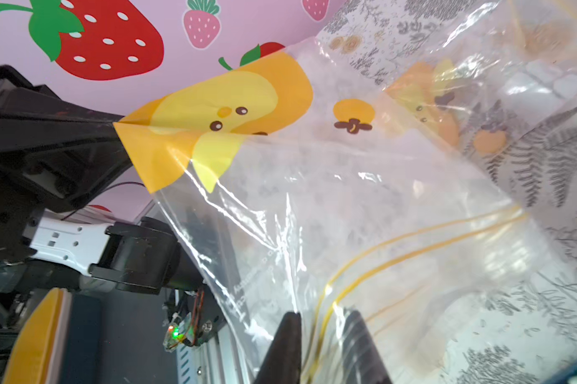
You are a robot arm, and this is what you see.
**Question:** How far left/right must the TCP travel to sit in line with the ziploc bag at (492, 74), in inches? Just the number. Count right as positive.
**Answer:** 7.6

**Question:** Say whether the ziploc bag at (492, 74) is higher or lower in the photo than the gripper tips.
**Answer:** higher

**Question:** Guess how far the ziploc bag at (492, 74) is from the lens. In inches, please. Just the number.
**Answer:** 12.4

